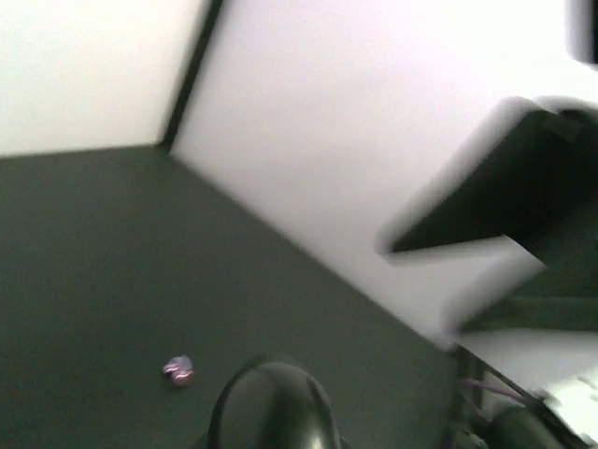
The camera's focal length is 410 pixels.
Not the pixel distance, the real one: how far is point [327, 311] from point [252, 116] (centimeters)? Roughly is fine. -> Going straight from point [327, 311] to point [252, 116] covers 42 centimeters.
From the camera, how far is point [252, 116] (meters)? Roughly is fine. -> Point [252, 116] sits 0.82 meters from the camera.
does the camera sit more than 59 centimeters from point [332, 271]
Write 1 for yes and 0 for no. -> 1
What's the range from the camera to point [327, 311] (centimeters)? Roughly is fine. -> In camera coordinates, point [327, 311] has a depth of 64 centimeters.
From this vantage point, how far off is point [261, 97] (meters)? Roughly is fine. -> Seen from the camera, point [261, 97] lies at a depth of 0.80 meters.
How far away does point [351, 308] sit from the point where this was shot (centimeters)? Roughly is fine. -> The camera sees point [351, 308] at a depth of 68 centimeters.
